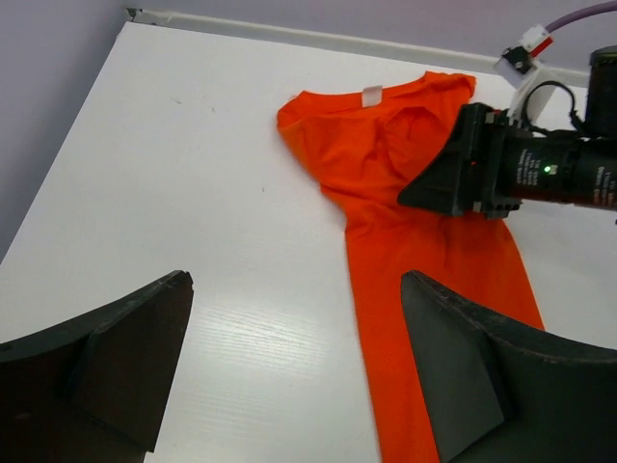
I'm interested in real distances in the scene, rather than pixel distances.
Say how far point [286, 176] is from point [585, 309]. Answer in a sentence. Going straight from point [286, 176] to point [585, 309] covers 373 mm.
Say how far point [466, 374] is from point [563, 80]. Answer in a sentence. Going straight from point [466, 374] to point [563, 80] covers 603 mm.
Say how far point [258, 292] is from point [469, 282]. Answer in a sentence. Going straight from point [258, 292] to point [469, 282] covers 234 mm.
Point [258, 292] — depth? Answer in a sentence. The estimated depth of point [258, 292] from the camera is 421 mm.
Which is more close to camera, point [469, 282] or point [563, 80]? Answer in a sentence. Point [469, 282] and point [563, 80] differ in depth, and the closer of them is point [469, 282].
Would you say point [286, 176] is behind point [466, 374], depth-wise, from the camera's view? yes
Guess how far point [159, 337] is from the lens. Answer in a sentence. Point [159, 337] is at a depth of 119 mm.
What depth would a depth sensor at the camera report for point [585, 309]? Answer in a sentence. Measured from the camera, point [585, 309] is 410 mm away.
